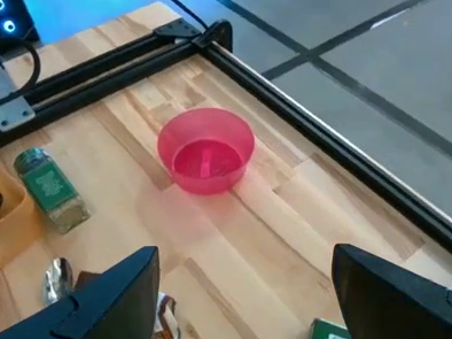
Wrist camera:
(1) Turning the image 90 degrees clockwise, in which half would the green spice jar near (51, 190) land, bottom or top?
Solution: top
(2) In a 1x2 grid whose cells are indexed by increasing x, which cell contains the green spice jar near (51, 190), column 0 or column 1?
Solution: column 0
